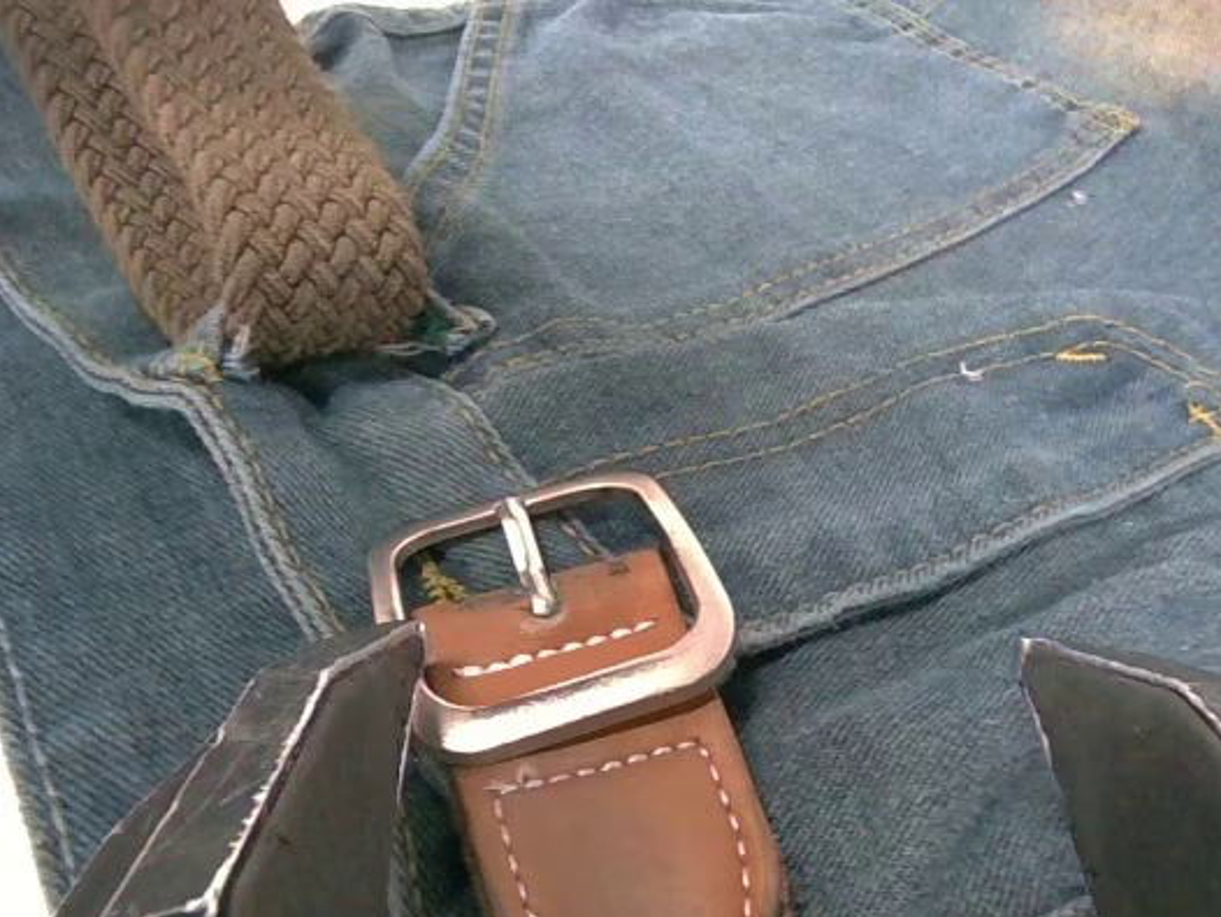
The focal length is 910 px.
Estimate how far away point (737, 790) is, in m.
0.103
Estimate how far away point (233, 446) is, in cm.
12.6
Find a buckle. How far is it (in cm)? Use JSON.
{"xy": [470, 732], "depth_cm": 10.2}
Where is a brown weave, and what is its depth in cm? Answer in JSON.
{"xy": [237, 196], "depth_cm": 13.4}
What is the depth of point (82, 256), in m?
0.160
